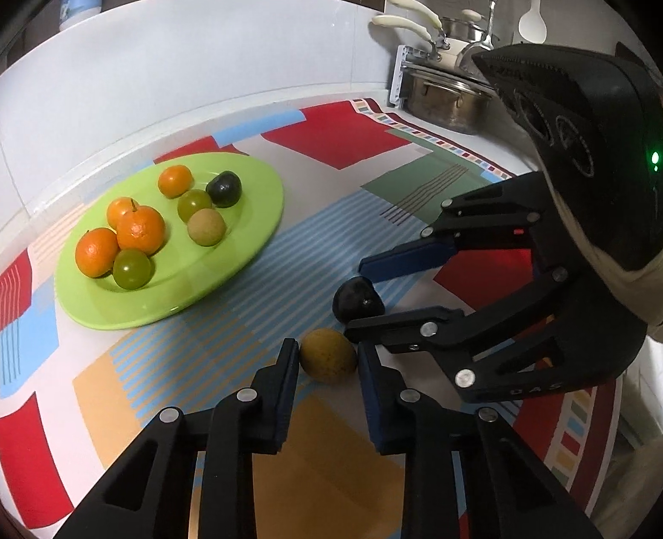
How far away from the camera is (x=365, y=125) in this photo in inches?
15.36

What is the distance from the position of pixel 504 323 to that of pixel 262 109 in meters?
0.40

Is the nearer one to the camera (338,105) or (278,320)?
(278,320)

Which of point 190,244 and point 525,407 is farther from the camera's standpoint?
point 190,244

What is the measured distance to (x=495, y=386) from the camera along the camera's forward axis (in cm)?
6.8

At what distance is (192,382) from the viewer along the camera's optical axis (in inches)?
4.50

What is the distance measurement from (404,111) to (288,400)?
63.5 cm

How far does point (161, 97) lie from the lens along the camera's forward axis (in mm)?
222

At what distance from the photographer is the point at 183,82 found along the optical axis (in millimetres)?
230

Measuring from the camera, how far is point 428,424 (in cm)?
6.1

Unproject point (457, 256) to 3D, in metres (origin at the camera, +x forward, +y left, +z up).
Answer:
(0.193, -0.101, 0.011)

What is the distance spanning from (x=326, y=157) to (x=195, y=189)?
0.537ft

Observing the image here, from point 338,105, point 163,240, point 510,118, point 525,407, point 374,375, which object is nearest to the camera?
point 374,375

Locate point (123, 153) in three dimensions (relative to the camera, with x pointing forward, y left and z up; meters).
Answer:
(0.222, 0.254, 0.147)

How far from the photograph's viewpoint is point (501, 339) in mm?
82

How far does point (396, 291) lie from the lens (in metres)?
0.17

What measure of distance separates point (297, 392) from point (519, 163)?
1.896ft

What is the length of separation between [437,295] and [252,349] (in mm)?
122

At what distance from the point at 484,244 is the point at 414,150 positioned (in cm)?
26.7

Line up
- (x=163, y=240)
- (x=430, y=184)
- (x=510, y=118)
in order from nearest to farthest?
1. (x=163, y=240)
2. (x=430, y=184)
3. (x=510, y=118)

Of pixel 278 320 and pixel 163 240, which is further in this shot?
pixel 163 240

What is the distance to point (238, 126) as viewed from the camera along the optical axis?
0.32 meters

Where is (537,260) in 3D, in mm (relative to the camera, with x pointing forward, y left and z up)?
(88, -89, 5)
